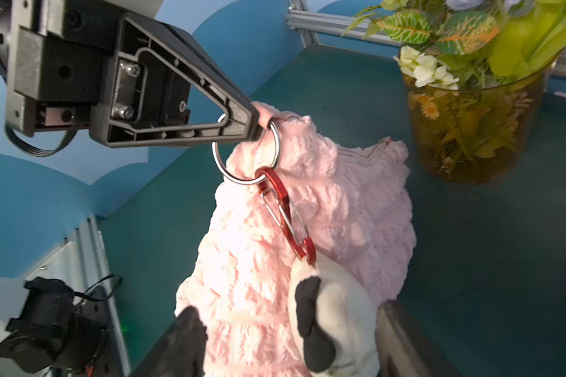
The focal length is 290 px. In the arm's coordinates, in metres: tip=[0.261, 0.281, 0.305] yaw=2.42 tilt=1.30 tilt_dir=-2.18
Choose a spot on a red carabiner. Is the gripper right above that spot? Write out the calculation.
Red carabiner: at (286, 215)
Where the gripper would land: below the picture
Offset right in the picture ≈ -0.006 m
Offset up in the picture ≈ 0.057 m
Picture right, in the arm's axes = (cos(yaw), sin(yaw)) = (cos(2.42), sin(2.42)) = (-0.751, 0.661)
Picture up, in the arm's axes = (-sin(yaw), cos(yaw)) = (-0.661, -0.751)
Move = offset right · picture right + offset up · picture up = -0.006 · (-0.751, 0.661) + 0.057 · (-0.661, -0.751) = (-0.033, -0.047) m
New position = tip + move = (0.261, 0.281) + (-0.033, -0.047) = (0.228, 0.234) m
Length of the move = √((-0.033)² + (-0.047)²) = 0.057 m
Lined up (within 0.02 m)? 0.057 ≥ 0.02, so no
